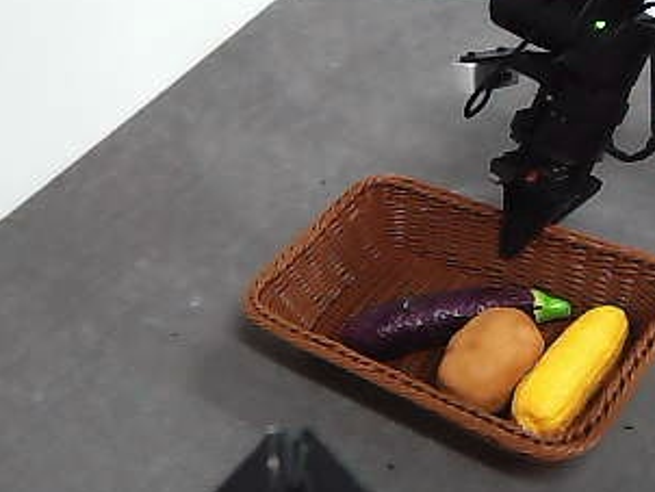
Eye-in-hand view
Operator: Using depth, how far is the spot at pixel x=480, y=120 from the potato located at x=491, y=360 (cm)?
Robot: 34.8
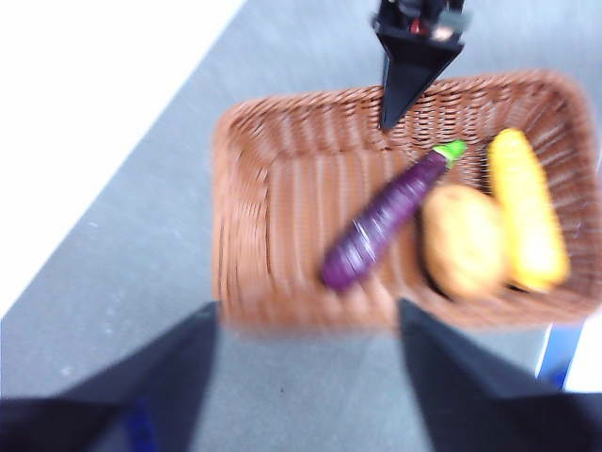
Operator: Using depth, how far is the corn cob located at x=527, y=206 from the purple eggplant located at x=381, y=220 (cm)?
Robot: 11.9
